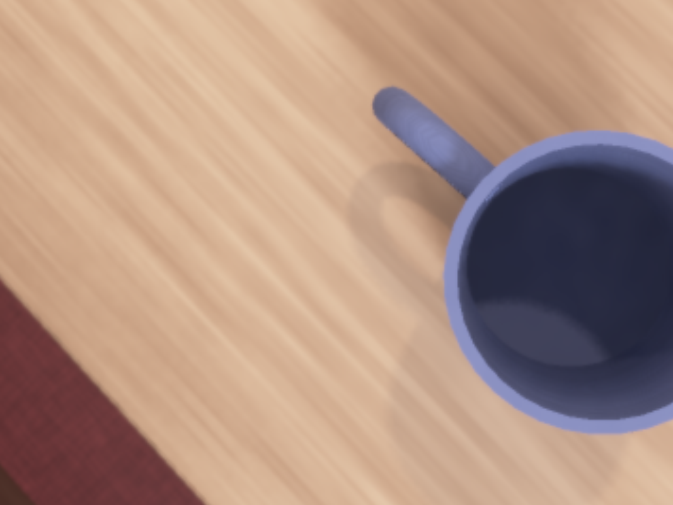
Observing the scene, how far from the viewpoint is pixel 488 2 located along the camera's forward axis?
35.5 centimetres

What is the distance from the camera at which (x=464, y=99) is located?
35.7 cm

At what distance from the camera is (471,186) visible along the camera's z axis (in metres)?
0.270

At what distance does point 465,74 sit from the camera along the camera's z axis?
0.357 metres

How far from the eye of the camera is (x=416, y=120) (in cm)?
27.2
